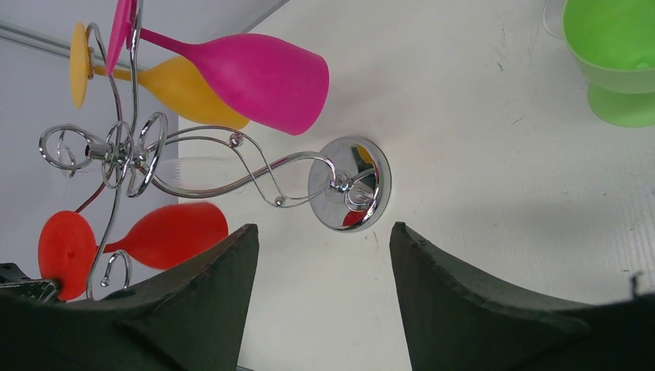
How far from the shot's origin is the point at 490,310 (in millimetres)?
59

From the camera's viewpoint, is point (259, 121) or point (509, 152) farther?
point (509, 152)

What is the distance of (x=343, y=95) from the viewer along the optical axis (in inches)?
21.24

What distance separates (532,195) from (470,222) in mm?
72

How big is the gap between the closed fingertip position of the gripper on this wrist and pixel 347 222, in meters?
0.35

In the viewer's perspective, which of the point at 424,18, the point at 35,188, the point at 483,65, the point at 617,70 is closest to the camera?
the point at 617,70

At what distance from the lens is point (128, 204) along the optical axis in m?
0.83

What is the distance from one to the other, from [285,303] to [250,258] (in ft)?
1.62

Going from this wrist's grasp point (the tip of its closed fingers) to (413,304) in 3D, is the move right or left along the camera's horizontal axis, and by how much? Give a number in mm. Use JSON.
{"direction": "right", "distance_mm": 30}

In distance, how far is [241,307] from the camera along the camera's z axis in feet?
0.39

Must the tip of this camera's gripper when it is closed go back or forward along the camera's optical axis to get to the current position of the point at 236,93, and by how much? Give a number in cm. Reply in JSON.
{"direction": "forward", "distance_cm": 13.1}

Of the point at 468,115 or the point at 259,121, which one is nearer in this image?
the point at 259,121

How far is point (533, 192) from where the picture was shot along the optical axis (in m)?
0.36

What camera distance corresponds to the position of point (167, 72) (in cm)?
33.8

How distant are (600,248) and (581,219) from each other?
0.102 ft

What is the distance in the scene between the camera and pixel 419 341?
10.5cm

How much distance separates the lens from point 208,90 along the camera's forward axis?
35.0 centimetres

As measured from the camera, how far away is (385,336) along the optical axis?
0.46m

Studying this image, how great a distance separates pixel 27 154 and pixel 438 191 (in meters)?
0.84

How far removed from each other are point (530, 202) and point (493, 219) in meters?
0.04

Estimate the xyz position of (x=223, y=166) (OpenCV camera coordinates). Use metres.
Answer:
(-0.235, -0.049, 0.749)

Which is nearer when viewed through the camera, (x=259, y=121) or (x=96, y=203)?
(x=259, y=121)

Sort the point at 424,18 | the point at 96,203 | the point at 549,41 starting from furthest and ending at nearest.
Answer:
1. the point at 96,203
2. the point at 424,18
3. the point at 549,41

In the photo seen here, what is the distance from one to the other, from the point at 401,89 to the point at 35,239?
794 millimetres

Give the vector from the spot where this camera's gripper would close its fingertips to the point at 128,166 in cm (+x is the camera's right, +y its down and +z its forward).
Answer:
(-15.4, -3.5, 10.9)

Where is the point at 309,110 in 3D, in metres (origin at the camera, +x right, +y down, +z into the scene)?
(-0.018, -0.073, 0.313)

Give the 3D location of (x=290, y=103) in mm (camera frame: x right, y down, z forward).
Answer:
(-33, -76, 299)
